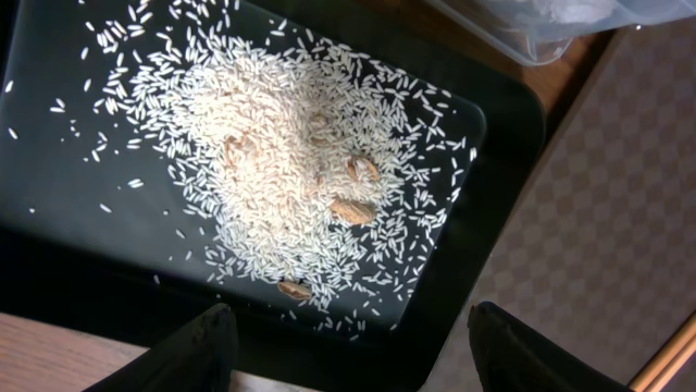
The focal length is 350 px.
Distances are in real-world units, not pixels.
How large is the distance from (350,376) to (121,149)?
0.585 feet

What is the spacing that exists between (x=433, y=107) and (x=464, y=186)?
5.2cm

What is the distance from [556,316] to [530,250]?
56 millimetres

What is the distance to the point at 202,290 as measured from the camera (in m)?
0.21

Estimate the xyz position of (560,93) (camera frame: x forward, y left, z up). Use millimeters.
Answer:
(208, -124, 61)

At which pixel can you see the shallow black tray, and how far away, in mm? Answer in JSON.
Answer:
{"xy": [65, 207], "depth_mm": 189}

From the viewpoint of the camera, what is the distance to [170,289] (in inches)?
8.10

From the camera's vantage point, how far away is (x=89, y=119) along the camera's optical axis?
0.18 m

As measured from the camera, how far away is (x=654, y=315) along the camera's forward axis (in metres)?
0.25

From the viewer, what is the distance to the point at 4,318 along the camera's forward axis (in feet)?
0.67

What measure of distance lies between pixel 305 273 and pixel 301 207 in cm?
4.3

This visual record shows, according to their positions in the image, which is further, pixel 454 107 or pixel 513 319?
pixel 454 107

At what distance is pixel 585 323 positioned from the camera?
24.8 cm

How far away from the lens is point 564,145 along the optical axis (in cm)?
21.5

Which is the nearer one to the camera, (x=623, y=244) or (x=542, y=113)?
(x=542, y=113)

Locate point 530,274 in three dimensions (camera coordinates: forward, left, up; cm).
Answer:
(23.3, -11.9, -5.2)

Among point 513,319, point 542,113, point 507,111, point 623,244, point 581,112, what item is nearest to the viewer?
point 513,319

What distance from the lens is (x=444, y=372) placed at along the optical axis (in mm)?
243
